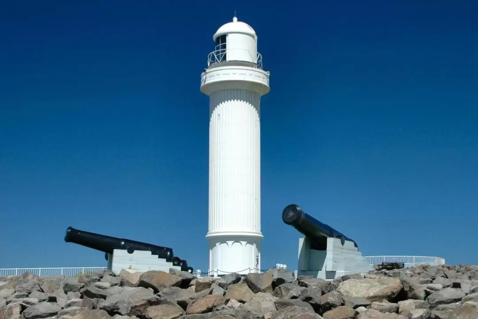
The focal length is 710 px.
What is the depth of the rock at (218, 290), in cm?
1665.6
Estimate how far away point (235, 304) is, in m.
15.64
